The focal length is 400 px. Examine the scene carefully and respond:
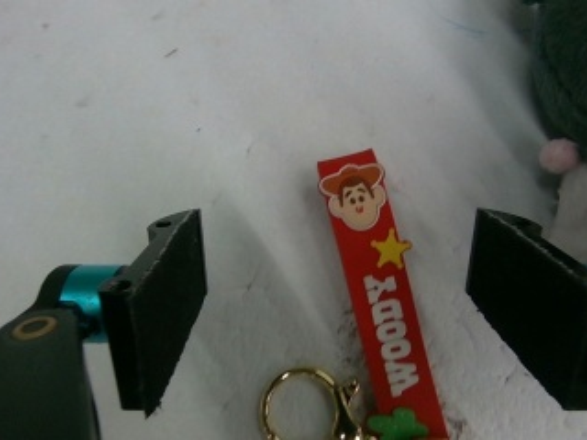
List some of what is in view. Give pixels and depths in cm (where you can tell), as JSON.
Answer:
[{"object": "gold ring", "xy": [301, 404]}, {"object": "red rubber keychain strap", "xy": [384, 294], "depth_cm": 10.4}]

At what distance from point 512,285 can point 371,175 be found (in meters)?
0.043

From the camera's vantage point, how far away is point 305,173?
0.400 ft

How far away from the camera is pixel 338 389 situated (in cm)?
10.8

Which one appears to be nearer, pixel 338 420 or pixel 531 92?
pixel 338 420

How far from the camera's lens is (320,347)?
112 millimetres

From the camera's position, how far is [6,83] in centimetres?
12.7

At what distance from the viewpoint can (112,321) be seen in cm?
6.0

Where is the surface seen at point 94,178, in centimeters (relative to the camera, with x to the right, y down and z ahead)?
(-6.1, -1.3, 12.1)

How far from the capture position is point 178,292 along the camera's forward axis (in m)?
0.078

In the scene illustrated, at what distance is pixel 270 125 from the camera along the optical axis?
0.410 ft

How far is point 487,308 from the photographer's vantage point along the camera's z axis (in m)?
0.086

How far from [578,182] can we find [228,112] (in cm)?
9.9

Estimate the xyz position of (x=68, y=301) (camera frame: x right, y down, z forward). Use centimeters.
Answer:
(-3.8, 1.4, 6.7)

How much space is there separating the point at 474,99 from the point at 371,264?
66 millimetres

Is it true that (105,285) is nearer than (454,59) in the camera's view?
Yes

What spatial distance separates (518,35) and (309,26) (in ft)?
0.227
